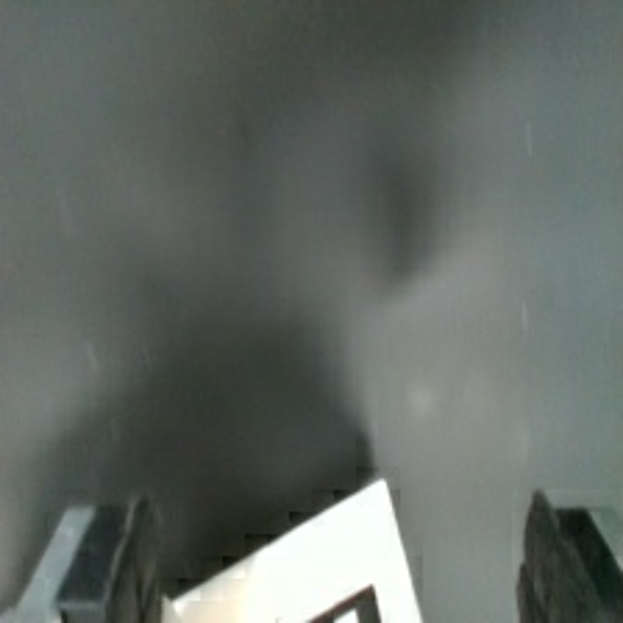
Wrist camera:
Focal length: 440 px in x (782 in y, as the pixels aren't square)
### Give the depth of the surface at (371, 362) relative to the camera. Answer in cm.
Roughly 11.9 centimeters

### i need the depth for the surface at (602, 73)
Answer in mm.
Roughly 109 millimeters

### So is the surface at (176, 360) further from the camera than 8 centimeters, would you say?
Yes

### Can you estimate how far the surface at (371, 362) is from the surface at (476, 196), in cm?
Roughly 3.6 centimeters

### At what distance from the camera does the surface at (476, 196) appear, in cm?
Roughly 11.2 centimeters

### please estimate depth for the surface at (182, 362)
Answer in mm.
Roughly 111 millimeters

